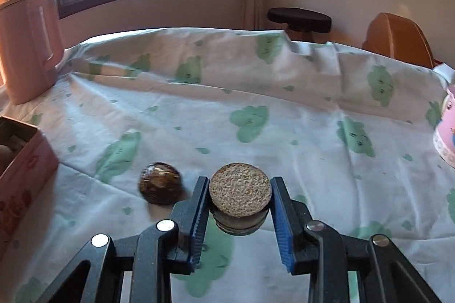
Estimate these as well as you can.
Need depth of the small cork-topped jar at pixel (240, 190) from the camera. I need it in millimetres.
105
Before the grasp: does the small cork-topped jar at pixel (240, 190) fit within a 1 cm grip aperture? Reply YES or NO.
NO
